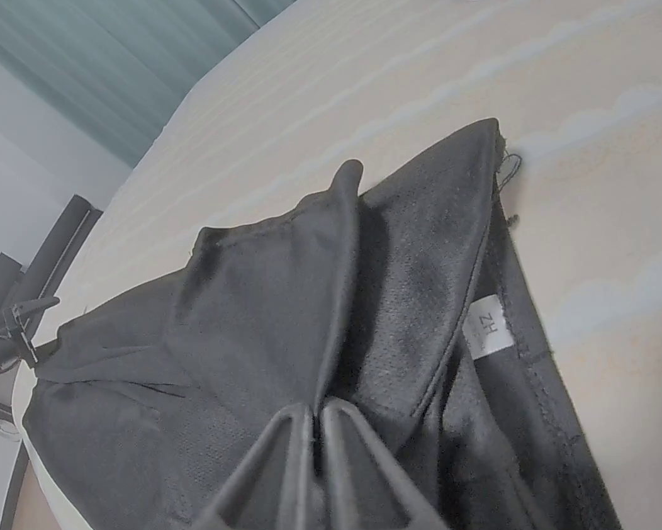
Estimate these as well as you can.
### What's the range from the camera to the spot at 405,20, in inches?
11.0 inches

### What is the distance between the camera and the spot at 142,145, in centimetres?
211.0 centimetres

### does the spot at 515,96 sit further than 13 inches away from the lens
nope

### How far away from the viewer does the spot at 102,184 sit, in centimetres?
208.0 centimetres

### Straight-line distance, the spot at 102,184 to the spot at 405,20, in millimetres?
2576 millimetres

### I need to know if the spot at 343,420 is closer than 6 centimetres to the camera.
nope

